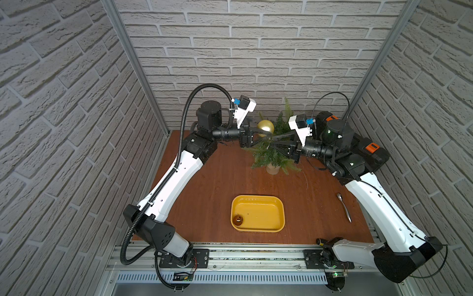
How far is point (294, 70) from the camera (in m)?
0.943
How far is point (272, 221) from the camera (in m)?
0.846
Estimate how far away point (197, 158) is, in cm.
47.7
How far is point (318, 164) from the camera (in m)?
1.069
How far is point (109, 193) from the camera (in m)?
0.734
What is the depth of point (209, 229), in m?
0.836
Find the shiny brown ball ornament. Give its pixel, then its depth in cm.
(238, 220), 82.2 cm
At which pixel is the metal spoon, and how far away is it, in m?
(349, 219), 0.853 m
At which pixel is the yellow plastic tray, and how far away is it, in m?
(259, 213), 0.878 m
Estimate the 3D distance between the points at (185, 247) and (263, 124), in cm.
51.5
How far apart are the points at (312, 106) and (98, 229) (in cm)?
121.6
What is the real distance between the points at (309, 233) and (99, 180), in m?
0.911
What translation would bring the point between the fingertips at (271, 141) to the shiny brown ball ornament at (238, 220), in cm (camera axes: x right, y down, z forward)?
-11.7, 35.1, 22.2
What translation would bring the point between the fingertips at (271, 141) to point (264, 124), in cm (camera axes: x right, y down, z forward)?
-2.6, -5.2, -2.3
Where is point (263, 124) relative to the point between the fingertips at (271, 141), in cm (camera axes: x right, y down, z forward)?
-2.7, -5.5, -2.4
